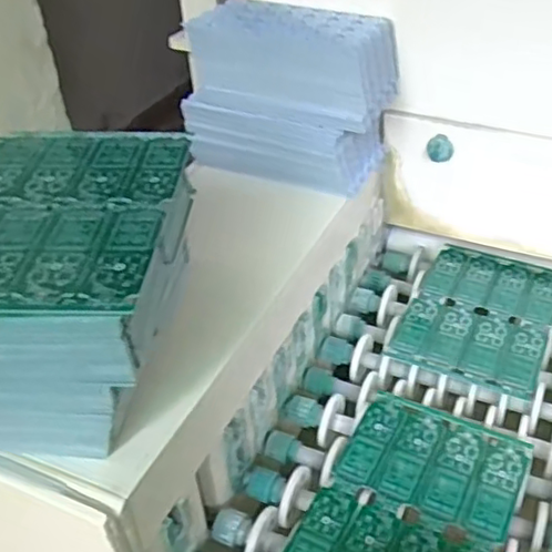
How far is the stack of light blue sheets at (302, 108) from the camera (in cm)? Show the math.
Opposite edges: (184, 99), (394, 99)
Physical size ≈ 18.4 cm
Apparent size = 394 - 184 = 210 px
Focal length ≈ 680 px
Depth = focal length × physical size / apparent size = 680 × 18.4 / 210 = 59.6 cm
